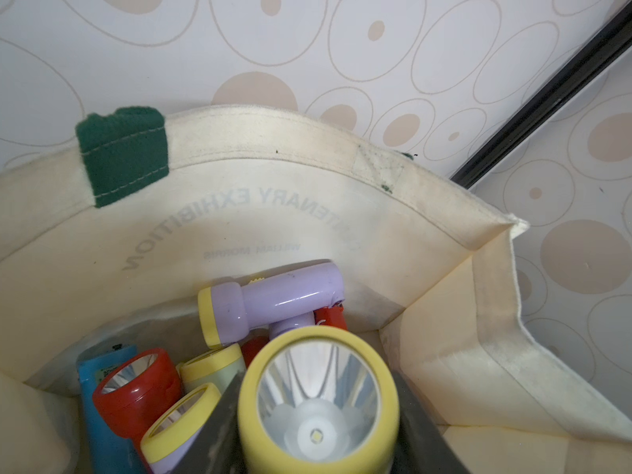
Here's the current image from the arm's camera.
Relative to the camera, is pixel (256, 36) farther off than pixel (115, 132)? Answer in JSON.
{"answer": true}
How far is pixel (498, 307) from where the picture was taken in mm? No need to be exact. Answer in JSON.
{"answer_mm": 139}
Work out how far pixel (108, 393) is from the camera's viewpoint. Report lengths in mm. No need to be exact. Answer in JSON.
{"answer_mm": 158}
